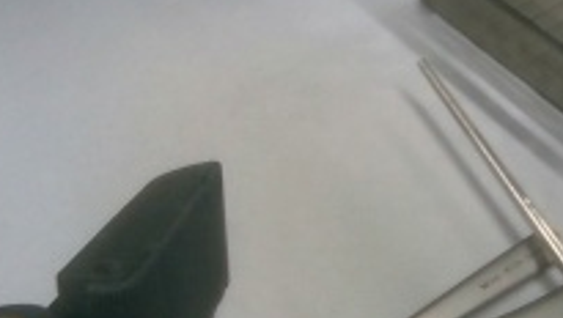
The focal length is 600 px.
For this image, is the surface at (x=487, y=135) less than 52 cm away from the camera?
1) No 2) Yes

2

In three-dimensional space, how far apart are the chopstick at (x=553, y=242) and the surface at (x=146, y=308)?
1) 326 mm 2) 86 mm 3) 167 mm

3

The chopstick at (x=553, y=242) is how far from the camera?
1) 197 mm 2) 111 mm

1

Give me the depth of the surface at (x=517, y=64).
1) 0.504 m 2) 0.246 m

2

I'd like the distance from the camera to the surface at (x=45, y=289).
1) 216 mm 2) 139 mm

1

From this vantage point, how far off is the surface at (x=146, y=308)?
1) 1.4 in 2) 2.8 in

2

